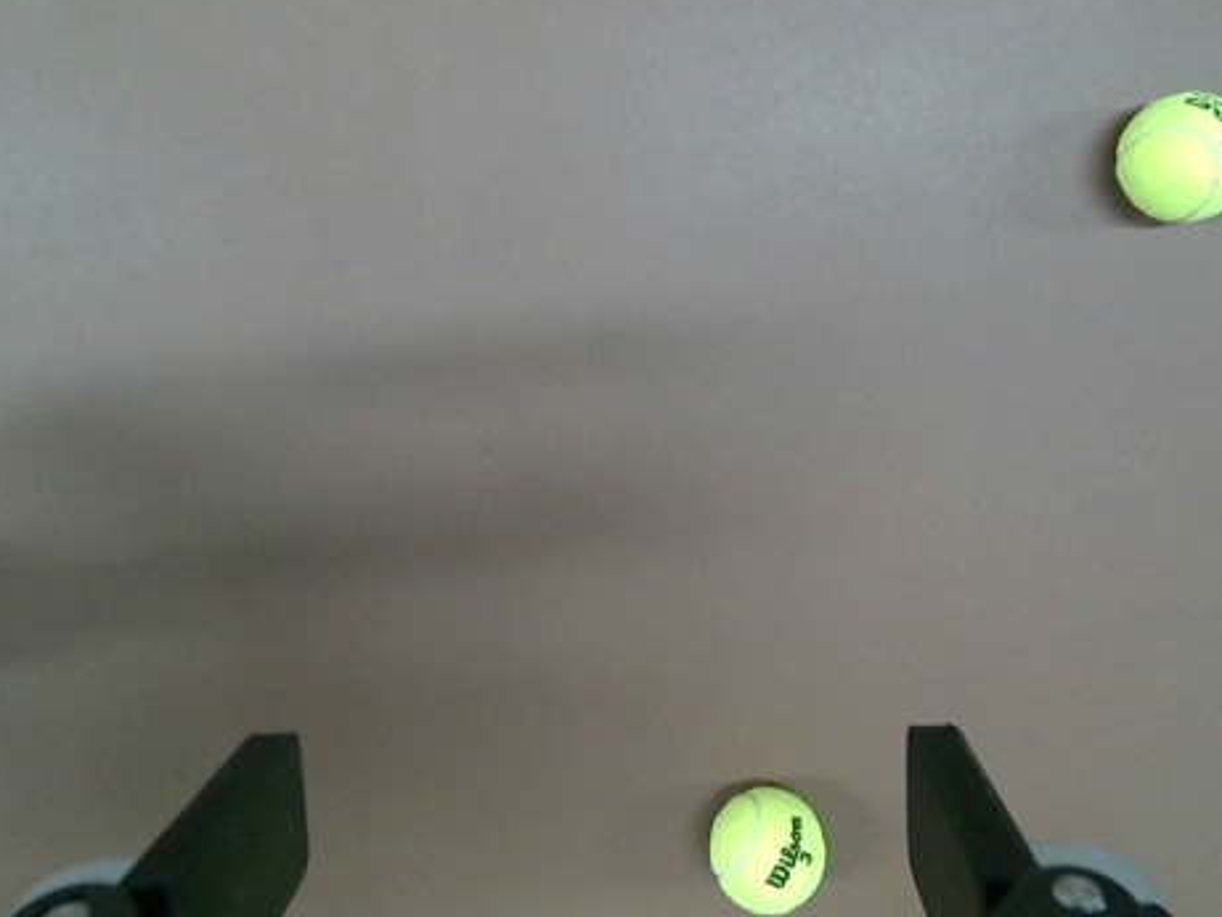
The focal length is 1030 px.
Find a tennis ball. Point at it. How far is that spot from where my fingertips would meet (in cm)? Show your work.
Where the fingertips would meet: pixel (607, 743), depth: about 16.4 cm
Tennis ball: pixel (1188, 147), depth: about 51.3 cm
Forward = object depth - fingertip depth = 51.3 - 16.4 = 34.9 cm
Right of the fingertips: about 27.0 cm
Down from the fingertips: about -17.2 cm
Distance = sqrt(forward^2 + right^2 + down^2) = sqrt(34.9^2 + 27.0^2 + (-17.2)^2) = 47.4 cm
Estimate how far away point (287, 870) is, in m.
0.147
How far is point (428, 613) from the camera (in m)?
0.623
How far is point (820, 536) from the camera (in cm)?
60.8
